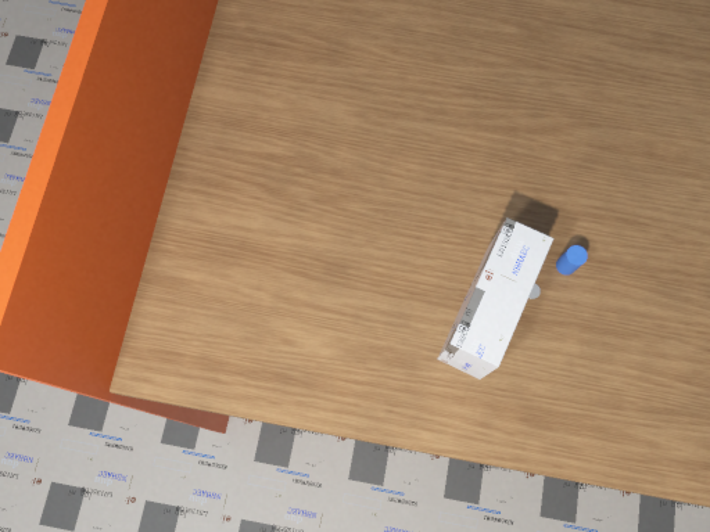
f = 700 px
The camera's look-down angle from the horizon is 74°.
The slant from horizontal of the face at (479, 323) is 0°.
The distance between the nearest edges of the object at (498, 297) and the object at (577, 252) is 0.034 m.
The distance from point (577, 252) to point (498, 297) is 0.150 m.
